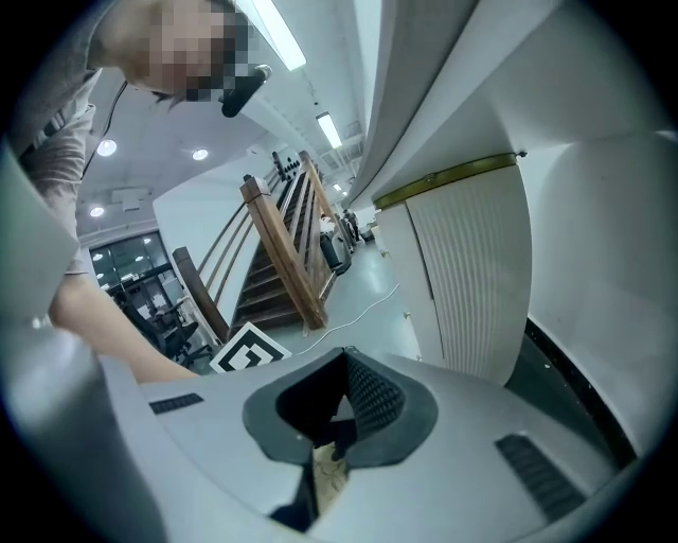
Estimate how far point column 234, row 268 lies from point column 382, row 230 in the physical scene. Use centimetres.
roughly 243.8 cm

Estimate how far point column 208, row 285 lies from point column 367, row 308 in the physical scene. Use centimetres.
roughly 191.0 cm

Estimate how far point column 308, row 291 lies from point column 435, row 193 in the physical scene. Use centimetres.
roughly 112.8 cm

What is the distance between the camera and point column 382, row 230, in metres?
roughly 0.400 m

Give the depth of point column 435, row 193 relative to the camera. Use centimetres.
roughly 23.8 cm

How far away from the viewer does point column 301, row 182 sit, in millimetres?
roughly 2167 mm

